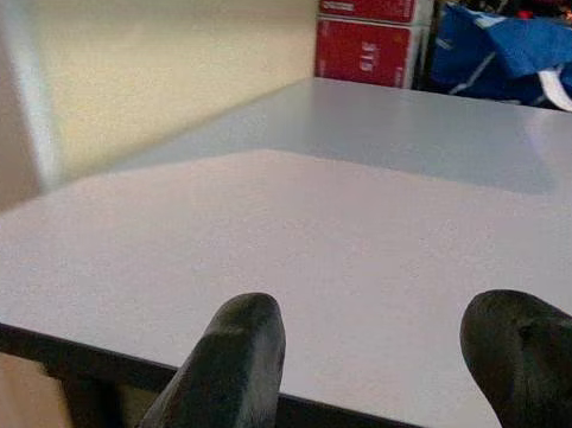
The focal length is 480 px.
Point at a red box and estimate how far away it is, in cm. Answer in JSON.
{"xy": [367, 33], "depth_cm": 83.6}
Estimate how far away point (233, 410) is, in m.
0.06
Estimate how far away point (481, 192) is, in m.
0.43
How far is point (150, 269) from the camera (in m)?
0.27
